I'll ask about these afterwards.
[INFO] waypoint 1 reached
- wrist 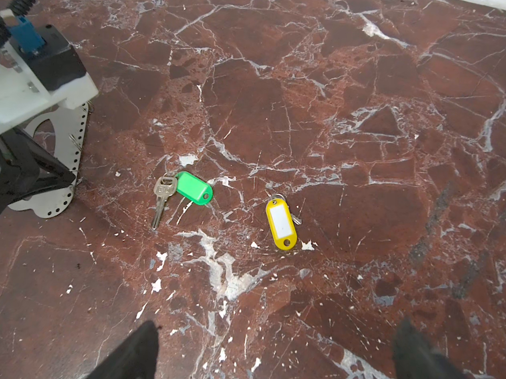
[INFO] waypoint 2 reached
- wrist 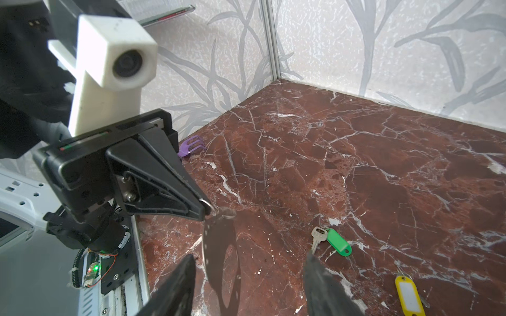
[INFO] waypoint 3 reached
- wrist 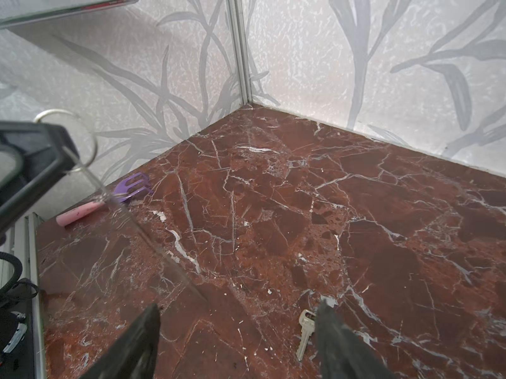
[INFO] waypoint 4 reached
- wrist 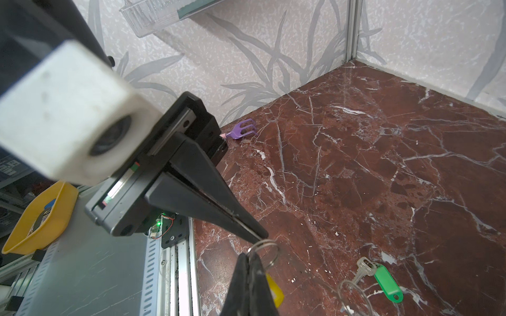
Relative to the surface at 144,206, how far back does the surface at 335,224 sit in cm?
Around 23.1 cm deeper.
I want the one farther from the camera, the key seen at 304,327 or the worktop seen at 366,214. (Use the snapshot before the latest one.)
The worktop is the more distant one.
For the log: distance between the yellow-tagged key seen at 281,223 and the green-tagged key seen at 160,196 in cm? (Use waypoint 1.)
About 12.9 cm.
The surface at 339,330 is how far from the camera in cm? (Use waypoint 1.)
It's 22.4 cm away.
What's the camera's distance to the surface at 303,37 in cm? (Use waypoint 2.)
That's 66.0 cm.
